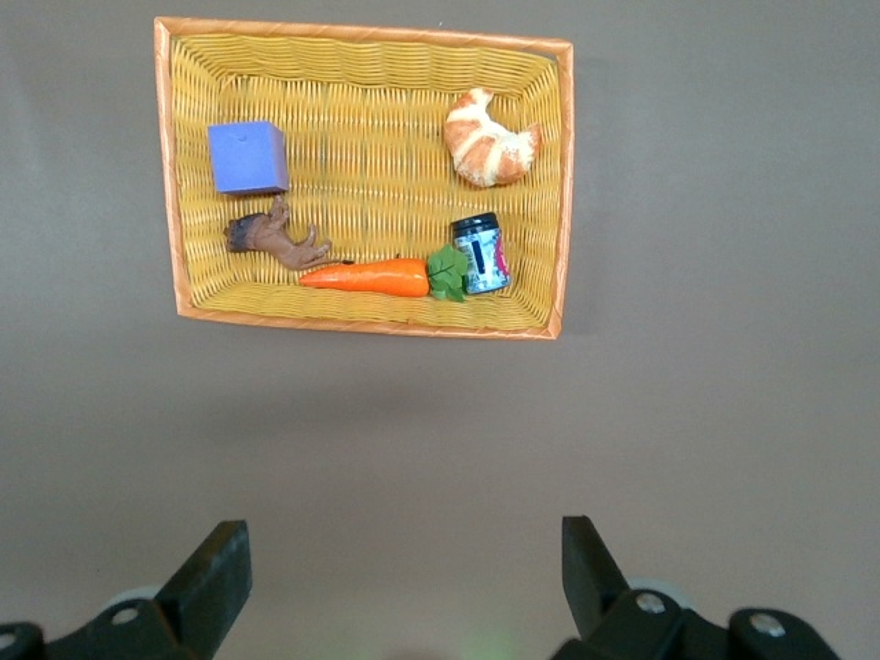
The range from the camera to the croissant at (x=490, y=154) is 0.523 metres.
Depth aside, aligning with the croissant at (x=490, y=154) needs a move of 0.061 metres right and 0.191 metres up.
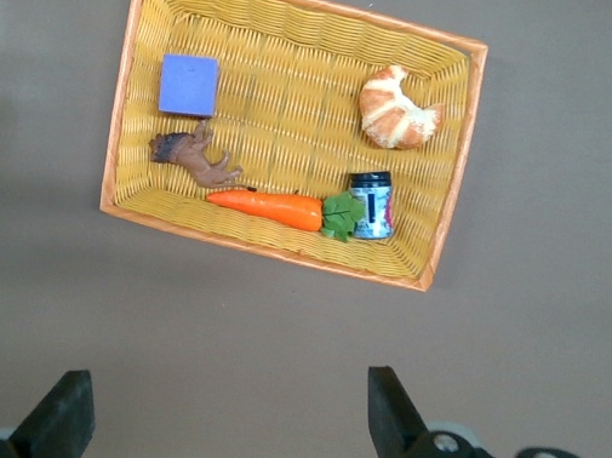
The range from the camera to the croissant at (x=394, y=122) is 0.531 metres.
Depth aside, aligning with the croissant at (x=394, y=122) needs a move of 0.163 metres right and 0.108 metres up.
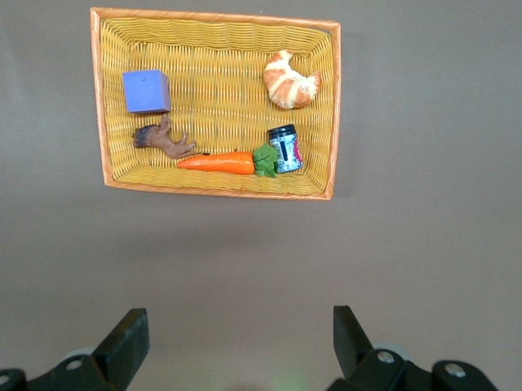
The range from the camera to the croissant at (x=292, y=90) is 0.520 metres.
Depth aside, aligning with the croissant at (x=292, y=90) needs a move of 0.063 metres right and 0.193 metres up.
